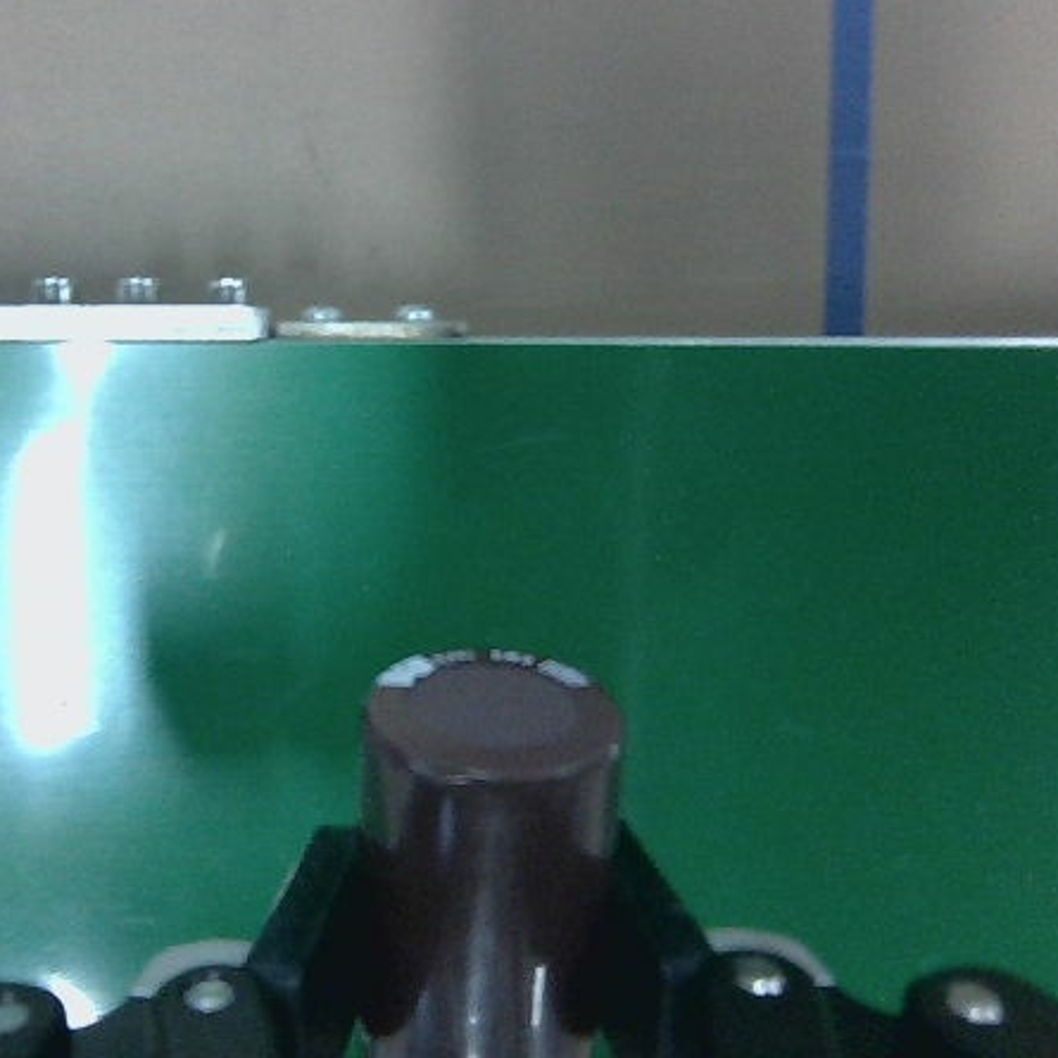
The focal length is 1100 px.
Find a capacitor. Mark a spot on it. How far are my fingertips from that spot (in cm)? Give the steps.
Where the fingertips would meet: at (462, 886), depth ~ 16.0 cm
Capacitor: at (490, 790), depth ~ 11.5 cm
Forward = object depth - fingertip depth = 11.5 - 16.0 = -4.5 cm
Right of the fingertips ~ 0.0 cm
Down from the fingertips ~ -2.7 cm
Straight-line distance = sqrt(forward**2 + right**2 + down**2) = sqrt((-4.5)**2 + 0.0**2 + (-2.7)**2) = 5.2 cm
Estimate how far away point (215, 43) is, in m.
0.243
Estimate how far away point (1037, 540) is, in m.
0.203
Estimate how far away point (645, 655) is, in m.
0.198
